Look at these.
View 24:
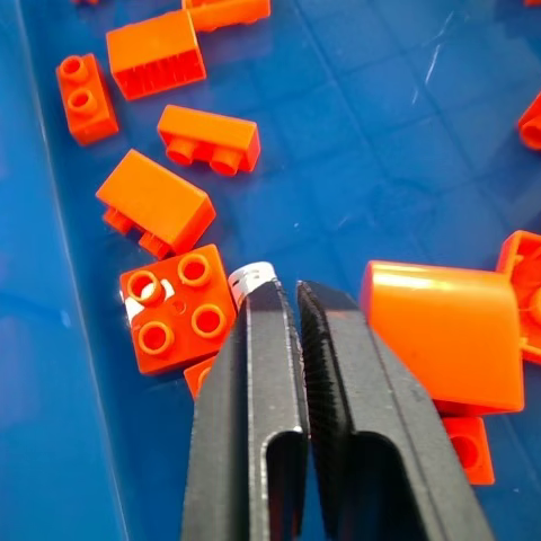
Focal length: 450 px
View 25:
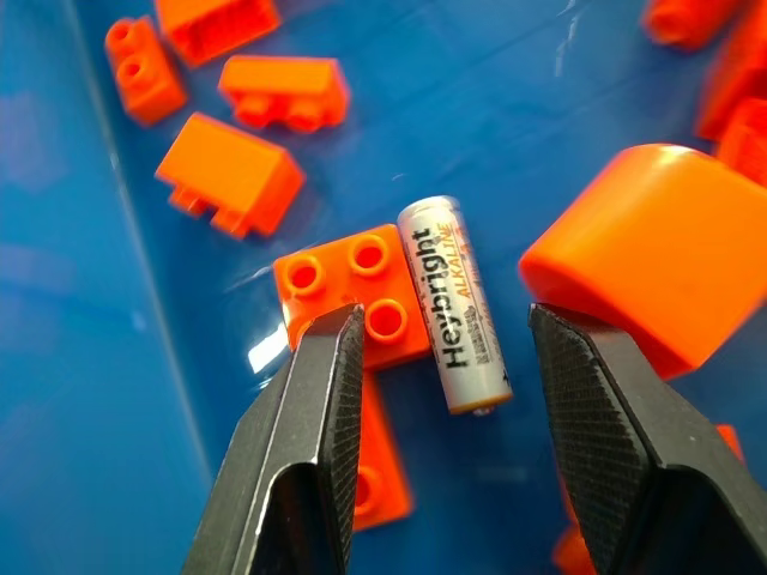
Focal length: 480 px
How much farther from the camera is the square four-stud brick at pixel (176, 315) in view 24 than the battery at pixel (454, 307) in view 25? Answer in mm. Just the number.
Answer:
23
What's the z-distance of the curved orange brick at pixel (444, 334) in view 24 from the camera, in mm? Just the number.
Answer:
100
